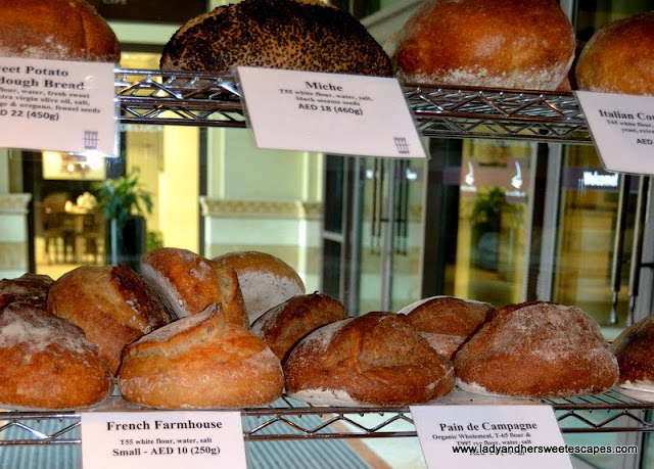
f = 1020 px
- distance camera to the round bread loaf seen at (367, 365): 86.8 cm.
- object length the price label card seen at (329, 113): 13.1 cm.
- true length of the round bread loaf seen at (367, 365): 14.4 cm.
